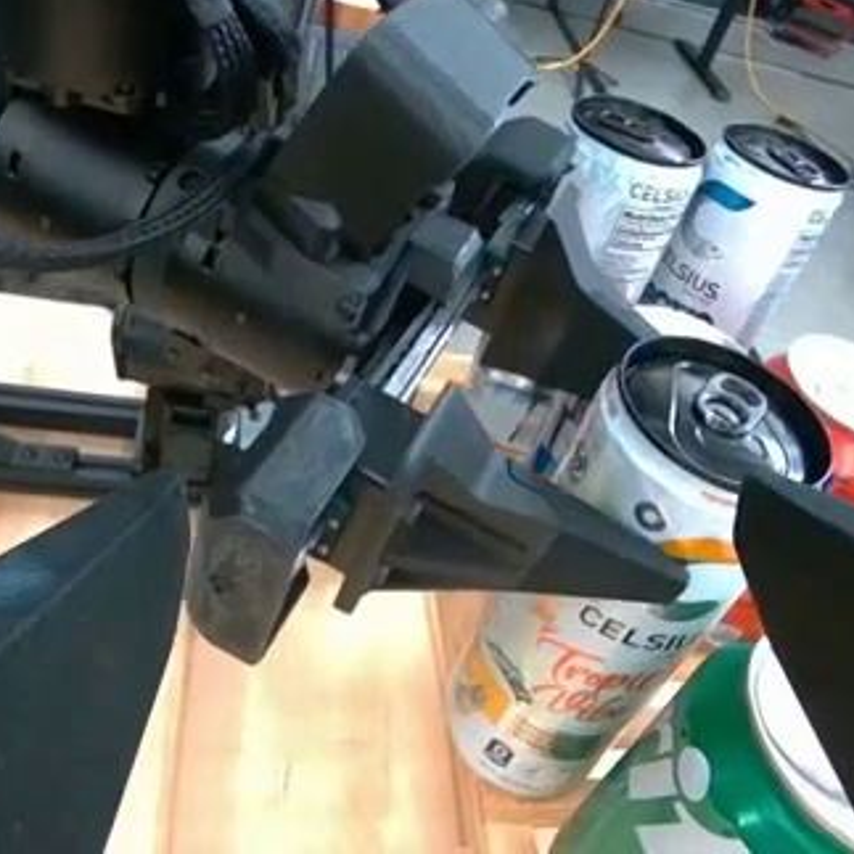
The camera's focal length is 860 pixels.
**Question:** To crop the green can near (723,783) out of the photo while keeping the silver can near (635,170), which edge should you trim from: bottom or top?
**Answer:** bottom

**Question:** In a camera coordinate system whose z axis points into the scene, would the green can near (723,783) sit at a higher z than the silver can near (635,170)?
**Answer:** no

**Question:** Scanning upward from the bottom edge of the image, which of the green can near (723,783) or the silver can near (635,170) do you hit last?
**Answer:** the silver can

